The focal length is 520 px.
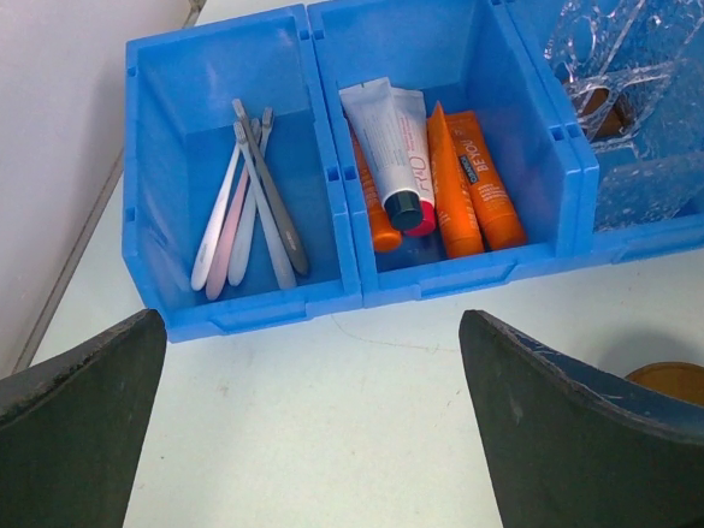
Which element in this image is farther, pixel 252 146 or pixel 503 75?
pixel 252 146

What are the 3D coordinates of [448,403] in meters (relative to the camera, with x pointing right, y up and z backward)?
(0.071, -0.105, -0.394)

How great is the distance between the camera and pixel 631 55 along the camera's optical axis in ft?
1.41

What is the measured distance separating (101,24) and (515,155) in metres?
0.41

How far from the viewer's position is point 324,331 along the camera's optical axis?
0.42m

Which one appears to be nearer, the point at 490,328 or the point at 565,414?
the point at 565,414

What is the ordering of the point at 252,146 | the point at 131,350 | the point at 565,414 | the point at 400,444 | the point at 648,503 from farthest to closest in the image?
the point at 252,146 → the point at 400,444 → the point at 131,350 → the point at 565,414 → the point at 648,503

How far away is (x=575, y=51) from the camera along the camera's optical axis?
0.41 metres

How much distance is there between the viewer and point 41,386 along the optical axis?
0.09m

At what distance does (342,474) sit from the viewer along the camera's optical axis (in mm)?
375

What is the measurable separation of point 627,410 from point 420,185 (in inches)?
14.19

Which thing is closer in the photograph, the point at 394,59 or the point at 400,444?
the point at 400,444

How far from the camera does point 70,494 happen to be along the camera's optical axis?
91 millimetres

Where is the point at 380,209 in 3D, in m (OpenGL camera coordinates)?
(0.022, 0.043, -0.418)

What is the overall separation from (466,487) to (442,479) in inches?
0.67

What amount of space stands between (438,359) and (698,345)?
0.19m

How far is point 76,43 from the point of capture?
46.5 cm

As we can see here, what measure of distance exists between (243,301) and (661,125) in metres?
0.36

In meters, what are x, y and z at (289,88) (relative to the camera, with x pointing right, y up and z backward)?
(-0.060, 0.166, -0.484)

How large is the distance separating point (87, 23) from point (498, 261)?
43.6 cm

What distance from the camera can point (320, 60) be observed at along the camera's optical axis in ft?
1.30

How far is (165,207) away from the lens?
406mm

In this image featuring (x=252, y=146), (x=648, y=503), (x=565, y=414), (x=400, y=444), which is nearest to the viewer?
(x=648, y=503)
